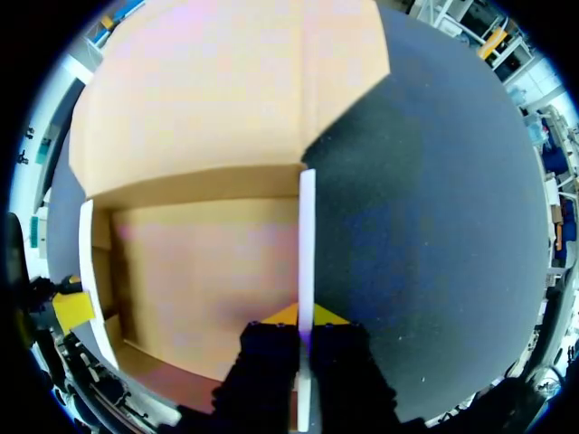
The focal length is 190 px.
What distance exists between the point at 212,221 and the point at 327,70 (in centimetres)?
14.8

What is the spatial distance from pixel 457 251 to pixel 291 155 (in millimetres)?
138

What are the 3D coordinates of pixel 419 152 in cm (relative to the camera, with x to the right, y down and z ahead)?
(8.6, -5.9, 11.1)

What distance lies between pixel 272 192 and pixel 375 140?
78 mm

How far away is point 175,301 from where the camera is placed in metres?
0.107

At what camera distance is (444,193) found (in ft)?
0.360

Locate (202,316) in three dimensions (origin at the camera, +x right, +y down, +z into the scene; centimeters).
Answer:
(-6.8, 5.7, 10.7)

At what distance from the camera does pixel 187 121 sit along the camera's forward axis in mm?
114

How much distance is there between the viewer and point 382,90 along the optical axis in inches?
4.51

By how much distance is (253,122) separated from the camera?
0.367 ft

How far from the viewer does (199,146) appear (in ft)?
0.366

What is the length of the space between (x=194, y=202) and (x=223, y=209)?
24 millimetres

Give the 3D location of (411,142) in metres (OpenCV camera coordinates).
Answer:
(0.080, -0.066, 0.112)

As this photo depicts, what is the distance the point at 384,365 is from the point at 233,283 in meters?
0.121

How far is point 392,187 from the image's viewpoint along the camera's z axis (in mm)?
110

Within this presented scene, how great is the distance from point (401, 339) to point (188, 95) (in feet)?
0.881

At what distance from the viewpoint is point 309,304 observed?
71 millimetres

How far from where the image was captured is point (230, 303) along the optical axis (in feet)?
0.350
